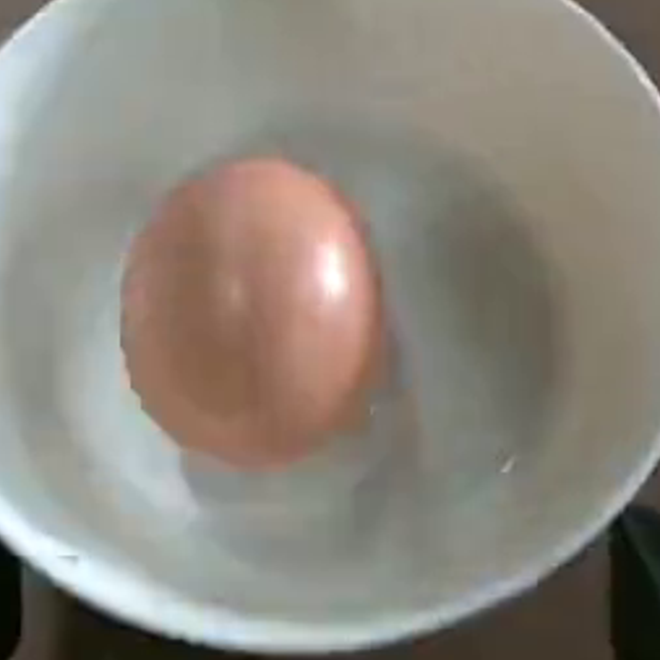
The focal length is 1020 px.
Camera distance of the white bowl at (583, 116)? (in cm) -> 17.0 cm.
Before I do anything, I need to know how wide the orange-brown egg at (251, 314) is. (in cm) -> 4.2 cm.
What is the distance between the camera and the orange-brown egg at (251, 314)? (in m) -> 0.149 m.
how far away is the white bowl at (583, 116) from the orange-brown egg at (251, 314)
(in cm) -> 6.5 cm.
